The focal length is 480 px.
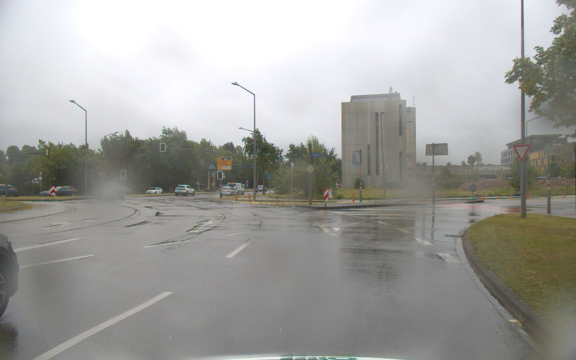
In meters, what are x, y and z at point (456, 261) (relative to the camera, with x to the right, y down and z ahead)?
(3.11, 1.53, 9.20)

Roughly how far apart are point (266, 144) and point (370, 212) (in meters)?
55.5

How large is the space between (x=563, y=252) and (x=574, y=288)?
152 inches

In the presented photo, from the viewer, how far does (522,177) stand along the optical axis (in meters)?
68.1

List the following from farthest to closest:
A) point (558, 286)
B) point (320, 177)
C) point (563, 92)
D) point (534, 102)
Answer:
point (320, 177) > point (534, 102) > point (563, 92) > point (558, 286)

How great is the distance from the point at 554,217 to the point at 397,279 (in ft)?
54.5

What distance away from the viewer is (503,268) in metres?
7.85

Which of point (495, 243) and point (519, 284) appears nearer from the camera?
point (519, 284)

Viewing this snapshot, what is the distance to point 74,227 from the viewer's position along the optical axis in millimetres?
14163

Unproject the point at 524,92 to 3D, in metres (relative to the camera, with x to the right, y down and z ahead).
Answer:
(7.77, -2.71, 16.20)

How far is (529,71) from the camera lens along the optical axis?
15.8 metres

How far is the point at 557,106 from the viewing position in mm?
17020

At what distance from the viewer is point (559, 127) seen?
638 inches

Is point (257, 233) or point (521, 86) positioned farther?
point (521, 86)

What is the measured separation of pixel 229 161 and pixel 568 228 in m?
43.0

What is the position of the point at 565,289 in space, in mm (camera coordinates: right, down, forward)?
(3529, 1389, 6278)

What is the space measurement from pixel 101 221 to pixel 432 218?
25434 millimetres

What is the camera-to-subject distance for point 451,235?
46.7ft

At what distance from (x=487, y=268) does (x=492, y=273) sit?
53cm

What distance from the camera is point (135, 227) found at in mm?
14488

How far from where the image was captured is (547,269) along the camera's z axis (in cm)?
776

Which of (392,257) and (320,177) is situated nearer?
(392,257)

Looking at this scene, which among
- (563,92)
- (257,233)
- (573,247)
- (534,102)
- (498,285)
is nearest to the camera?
(498,285)
